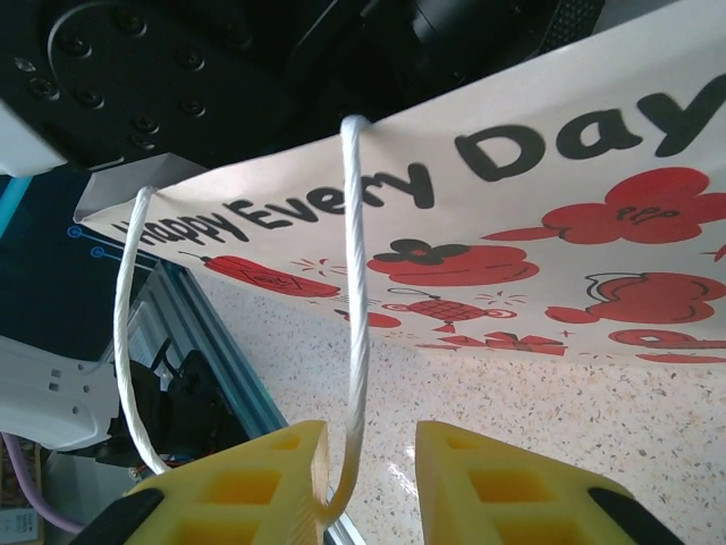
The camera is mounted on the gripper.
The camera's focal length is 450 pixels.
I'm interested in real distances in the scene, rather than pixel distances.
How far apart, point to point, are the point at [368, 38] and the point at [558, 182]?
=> approx 7.2 centimeters
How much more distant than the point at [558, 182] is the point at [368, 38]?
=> About 3.3 centimeters.
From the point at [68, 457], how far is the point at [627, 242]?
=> approx 83.9 centimeters
